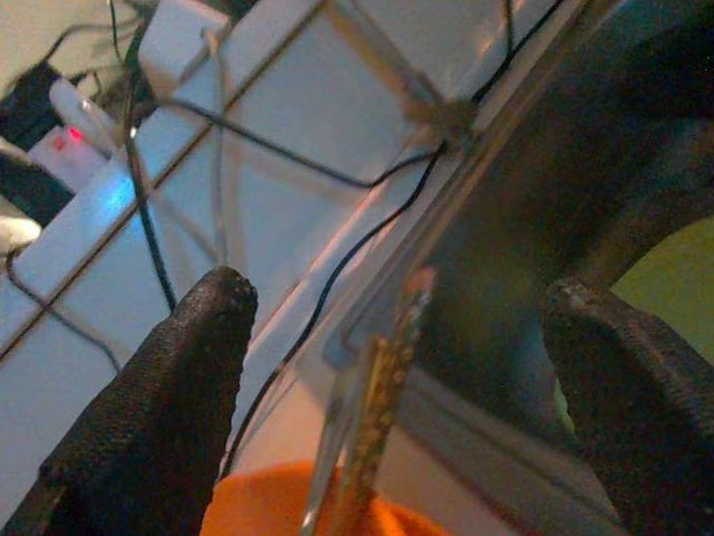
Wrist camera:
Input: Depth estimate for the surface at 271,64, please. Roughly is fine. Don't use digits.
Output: Forty-one centimetres
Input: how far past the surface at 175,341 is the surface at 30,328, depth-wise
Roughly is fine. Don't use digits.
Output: Twenty-nine centimetres
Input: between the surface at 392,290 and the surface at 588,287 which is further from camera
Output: The surface at 392,290
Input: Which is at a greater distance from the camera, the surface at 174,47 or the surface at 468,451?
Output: The surface at 174,47
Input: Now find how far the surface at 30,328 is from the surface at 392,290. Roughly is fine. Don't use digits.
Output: Thirty centimetres
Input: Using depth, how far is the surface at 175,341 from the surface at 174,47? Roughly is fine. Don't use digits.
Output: Thirty-six centimetres
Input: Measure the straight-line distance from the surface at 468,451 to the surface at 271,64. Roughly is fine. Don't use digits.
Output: Thirty-seven centimetres
